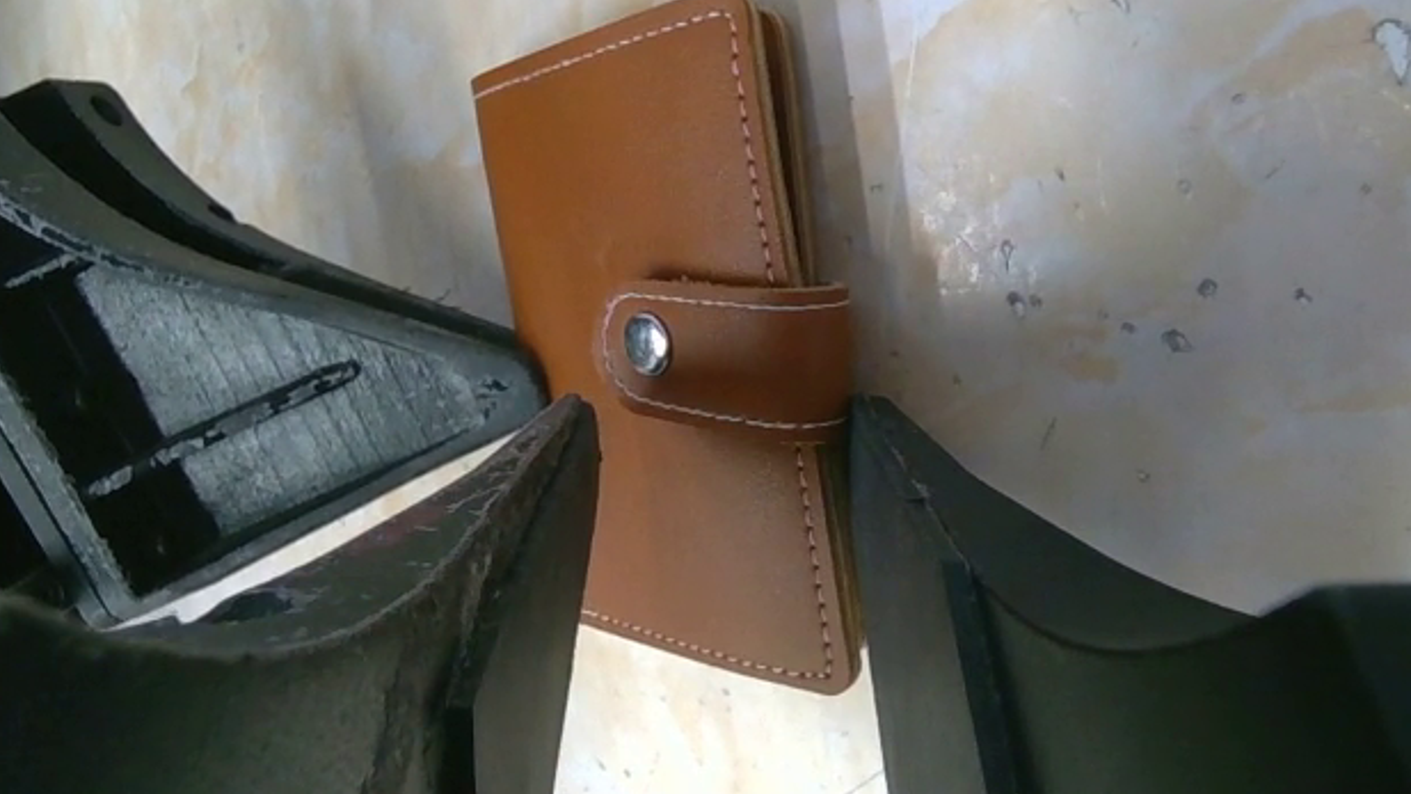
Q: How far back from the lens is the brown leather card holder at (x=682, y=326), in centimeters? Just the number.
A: 15.0
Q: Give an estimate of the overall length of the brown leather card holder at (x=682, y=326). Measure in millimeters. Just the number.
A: 107
